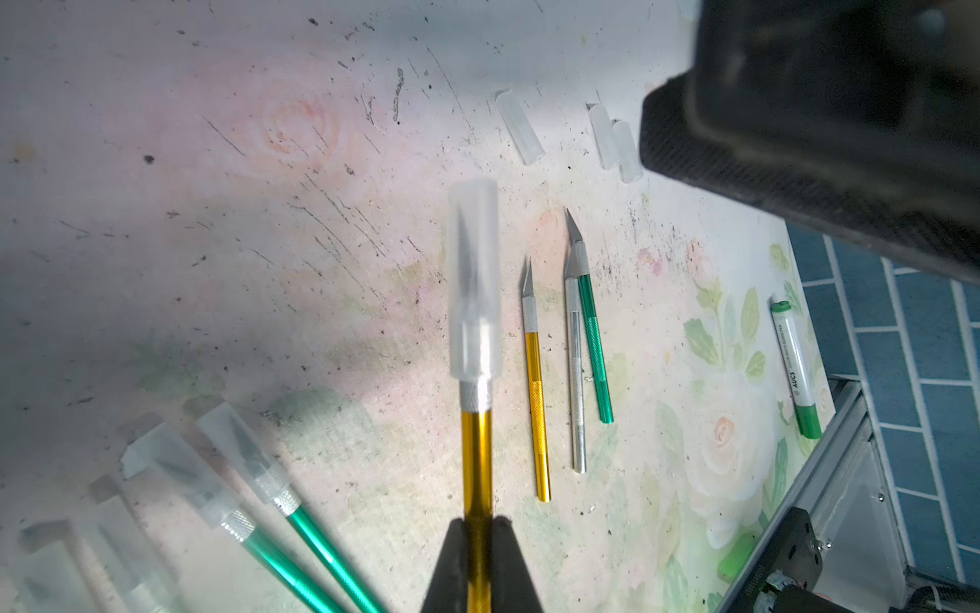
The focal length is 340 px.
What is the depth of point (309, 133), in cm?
15.4
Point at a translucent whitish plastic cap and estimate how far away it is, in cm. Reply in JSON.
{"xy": [161, 450], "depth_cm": 12.3}
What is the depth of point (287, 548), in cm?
14.2
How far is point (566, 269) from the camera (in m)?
0.217
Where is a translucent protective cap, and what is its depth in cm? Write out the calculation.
Location: (222, 424)
Opposite edges: (210, 410), (279, 492)
Size in pixels = sqrt((279 - 210)^2 + (492 - 410)^2) = 107 px
Physical size ≈ 4.0 cm
Distance from the camera = focal length * physical size / size in pixels = 340 * 4.0 / 107 = 12.7 cm
